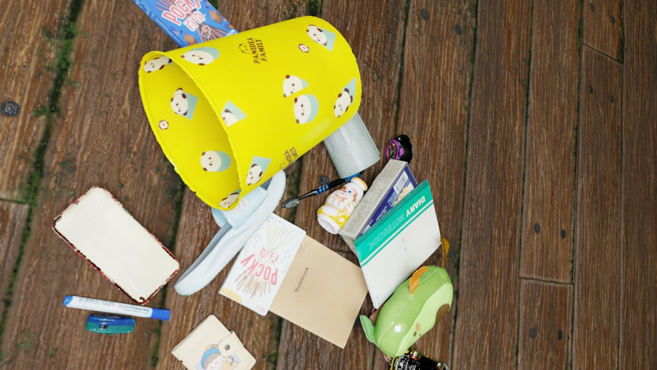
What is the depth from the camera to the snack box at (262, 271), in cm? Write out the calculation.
Edge pixels: (285, 219), (242, 305)
Real size parallel to the image plane ~ 16.0 cm
Apparent size = sqrt((285 - 242)**2 + (305 - 219)**2) = 96 px
Focal length ~ 470 px
Distance = focal length * real size / apparent size = 470 * 16.0 / 96 = 78.3 cm
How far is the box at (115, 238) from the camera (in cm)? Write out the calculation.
Edge pixels: (72, 202), (161, 288)
Real size parallel to the image plane ~ 17.5 cm
Apparent size = sqrt((161 - 72)**2 + (288 - 202)**2) = 124 px
Distance = focal length * real size / apparent size = 470 * 17.5 / 124 = 66.3 cm
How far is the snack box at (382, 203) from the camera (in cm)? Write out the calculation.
Edge pixels: (408, 165), (349, 247)
Real size parallel to the image plane ~ 18.9 cm
Apparent size = sqrt((408 - 349)**2 + (247 - 165)**2) = 101 px
Distance = focal length * real size / apparent size = 470 * 18.9 / 101 = 88.0 cm
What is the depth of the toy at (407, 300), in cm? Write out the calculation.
Edge pixels: (363, 330), (448, 248)
Real size parallel to the image plane ~ 21.1 cm
Apparent size = sqrt((448 - 363)**2 + (330 - 248)**2) = 118 px
Distance = focal length * real size / apparent size = 470 * 21.1 / 118 = 84.0 cm
